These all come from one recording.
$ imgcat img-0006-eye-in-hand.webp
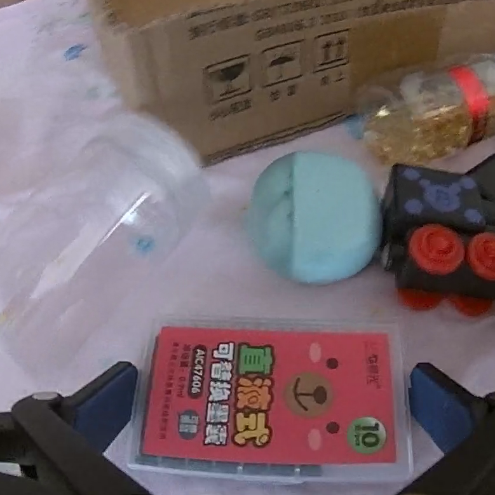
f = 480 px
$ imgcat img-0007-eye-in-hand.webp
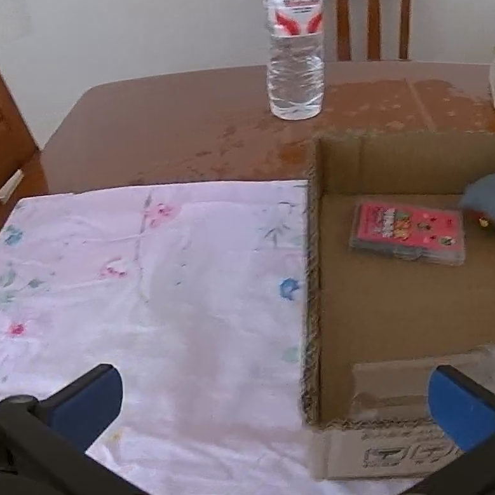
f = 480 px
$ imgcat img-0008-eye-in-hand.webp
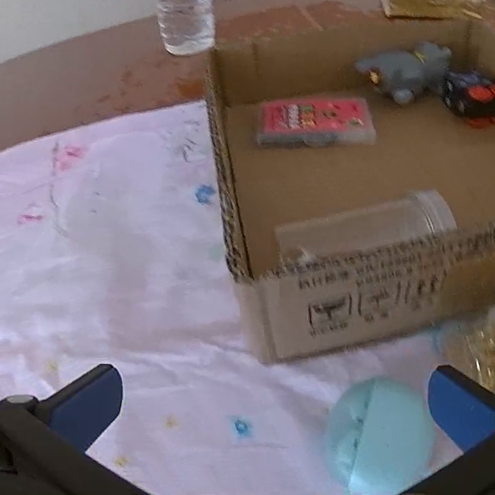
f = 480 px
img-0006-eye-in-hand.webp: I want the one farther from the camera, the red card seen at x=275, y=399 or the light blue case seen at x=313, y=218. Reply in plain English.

Given the red card seen at x=275, y=399 and the light blue case seen at x=313, y=218, the farther one from the lens is the light blue case.

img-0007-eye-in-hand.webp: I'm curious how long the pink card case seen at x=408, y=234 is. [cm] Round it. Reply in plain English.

Along its longest axis, the pink card case seen at x=408, y=234 measures 9 centimeters.

